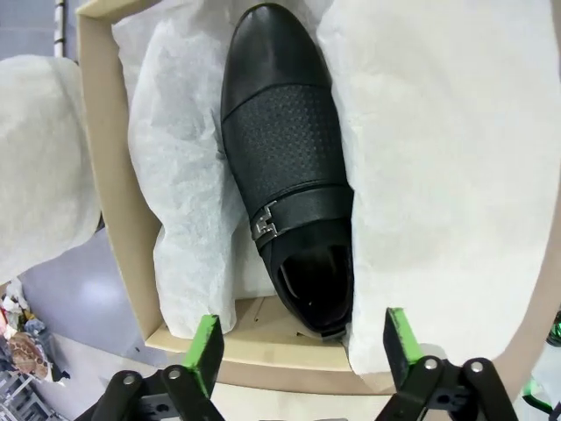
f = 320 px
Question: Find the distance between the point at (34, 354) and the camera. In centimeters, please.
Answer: I'd say 185.5 cm.

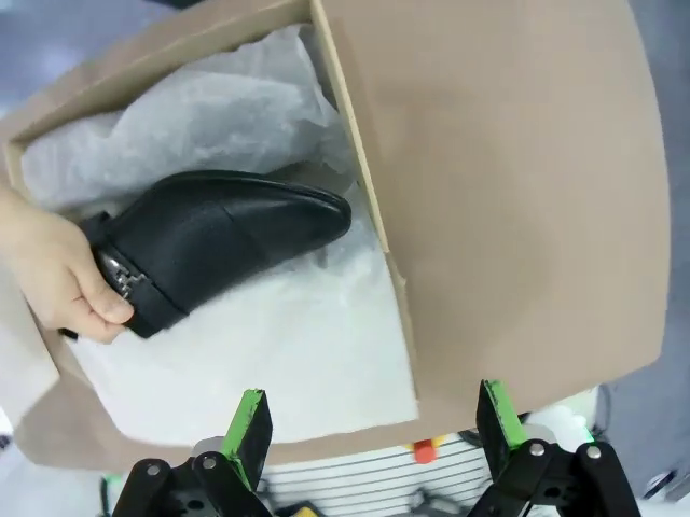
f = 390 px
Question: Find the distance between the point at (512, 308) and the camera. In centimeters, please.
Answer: I'd say 43.7 cm.

